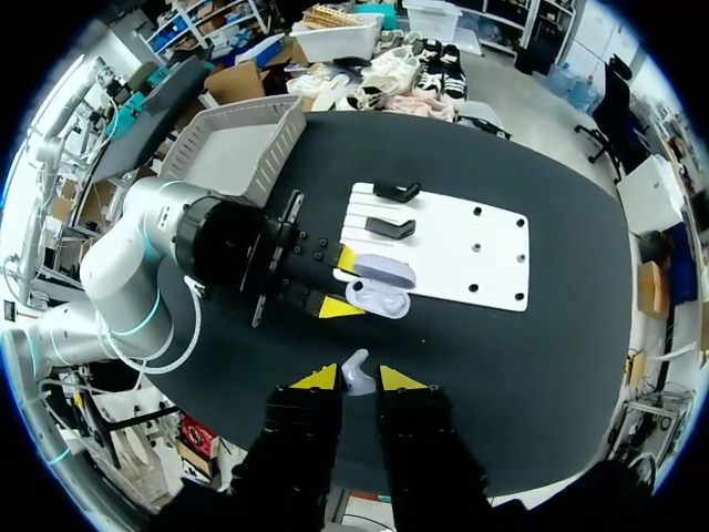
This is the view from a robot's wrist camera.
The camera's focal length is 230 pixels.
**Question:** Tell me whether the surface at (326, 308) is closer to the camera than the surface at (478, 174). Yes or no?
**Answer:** yes

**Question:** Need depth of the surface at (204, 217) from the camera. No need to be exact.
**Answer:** 133 millimetres

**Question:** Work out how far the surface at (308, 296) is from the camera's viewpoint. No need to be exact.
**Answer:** 194 millimetres

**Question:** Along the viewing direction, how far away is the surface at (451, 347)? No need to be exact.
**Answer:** 304 millimetres

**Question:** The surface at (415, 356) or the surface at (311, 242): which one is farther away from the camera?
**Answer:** the surface at (415, 356)

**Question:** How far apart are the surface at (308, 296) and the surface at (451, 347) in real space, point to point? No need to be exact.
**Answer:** 222 millimetres

